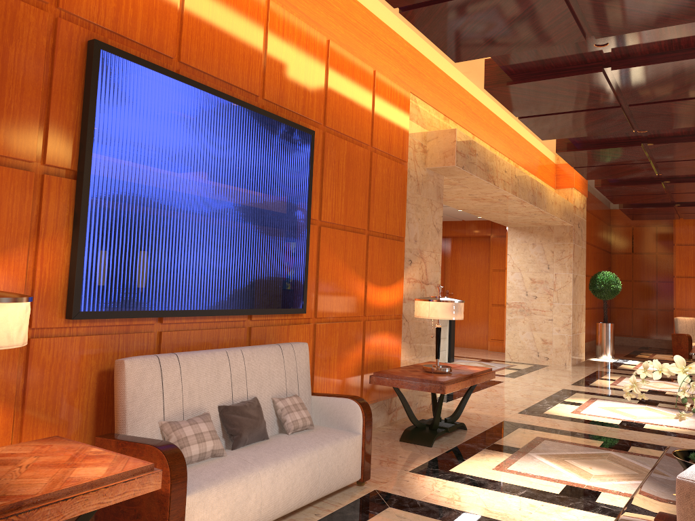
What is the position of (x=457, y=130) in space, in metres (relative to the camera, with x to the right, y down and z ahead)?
(1.23, -1.18, 6.72)

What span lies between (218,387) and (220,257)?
0.84 metres

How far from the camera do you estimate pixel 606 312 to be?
1352cm

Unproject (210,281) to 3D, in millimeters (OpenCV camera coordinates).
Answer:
(-874, 285, 3823)

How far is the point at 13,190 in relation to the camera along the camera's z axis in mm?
2822

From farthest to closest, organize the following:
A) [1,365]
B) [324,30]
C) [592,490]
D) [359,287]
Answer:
[359,287], [324,30], [592,490], [1,365]

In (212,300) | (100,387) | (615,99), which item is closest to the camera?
(100,387)

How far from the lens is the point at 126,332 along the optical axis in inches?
133

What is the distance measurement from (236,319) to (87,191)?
4.66 ft

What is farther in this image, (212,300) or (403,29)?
(403,29)

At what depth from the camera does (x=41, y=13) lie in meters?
2.94

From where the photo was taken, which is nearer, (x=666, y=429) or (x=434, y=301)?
(x=434, y=301)

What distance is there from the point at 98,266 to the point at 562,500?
3.28m

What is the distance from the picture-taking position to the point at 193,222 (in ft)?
12.2

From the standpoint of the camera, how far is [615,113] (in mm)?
6304

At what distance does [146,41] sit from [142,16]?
0.46 ft

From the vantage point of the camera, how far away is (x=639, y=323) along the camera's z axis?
17.3 meters

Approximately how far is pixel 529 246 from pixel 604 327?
2.93m

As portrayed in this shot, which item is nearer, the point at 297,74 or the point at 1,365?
the point at 1,365

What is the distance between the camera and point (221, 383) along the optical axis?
140 inches

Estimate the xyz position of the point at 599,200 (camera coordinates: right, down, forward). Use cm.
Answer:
(686, -98, 1637)

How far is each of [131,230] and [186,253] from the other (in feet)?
1.39

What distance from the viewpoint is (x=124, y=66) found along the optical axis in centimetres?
329
